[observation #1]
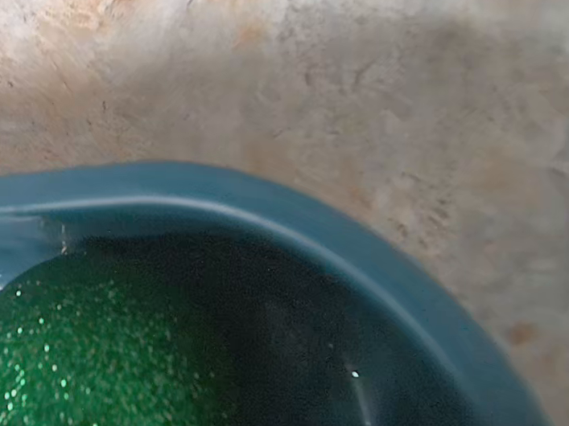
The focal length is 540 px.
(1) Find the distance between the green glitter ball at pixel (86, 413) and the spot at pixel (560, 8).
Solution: 12.1 cm
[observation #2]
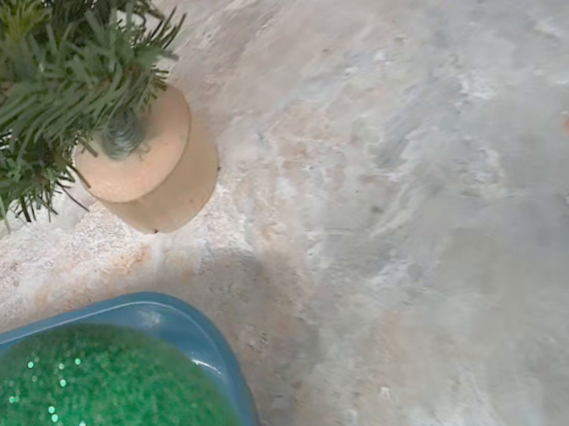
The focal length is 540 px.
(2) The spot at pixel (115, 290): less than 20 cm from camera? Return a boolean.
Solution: false
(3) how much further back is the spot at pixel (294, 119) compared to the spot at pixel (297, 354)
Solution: 4.8 cm
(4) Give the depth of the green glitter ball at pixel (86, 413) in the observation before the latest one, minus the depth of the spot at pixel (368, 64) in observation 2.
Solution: -25.4 cm
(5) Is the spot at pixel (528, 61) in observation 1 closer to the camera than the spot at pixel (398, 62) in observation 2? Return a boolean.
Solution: true
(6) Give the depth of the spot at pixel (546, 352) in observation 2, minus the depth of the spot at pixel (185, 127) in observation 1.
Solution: 13.9 cm
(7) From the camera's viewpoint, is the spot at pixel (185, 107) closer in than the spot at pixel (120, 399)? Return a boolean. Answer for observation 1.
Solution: false
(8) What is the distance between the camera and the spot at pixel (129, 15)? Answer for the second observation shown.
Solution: 16.3 cm
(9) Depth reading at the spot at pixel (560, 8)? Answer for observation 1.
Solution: 13.6 cm
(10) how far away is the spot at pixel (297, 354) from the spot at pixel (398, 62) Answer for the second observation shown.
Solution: 16.2 cm
